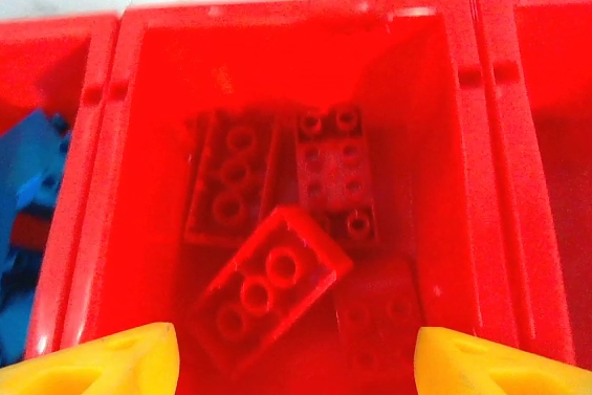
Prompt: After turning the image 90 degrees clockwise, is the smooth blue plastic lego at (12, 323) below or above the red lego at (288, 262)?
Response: Above

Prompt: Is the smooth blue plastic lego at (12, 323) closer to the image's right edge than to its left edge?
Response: No

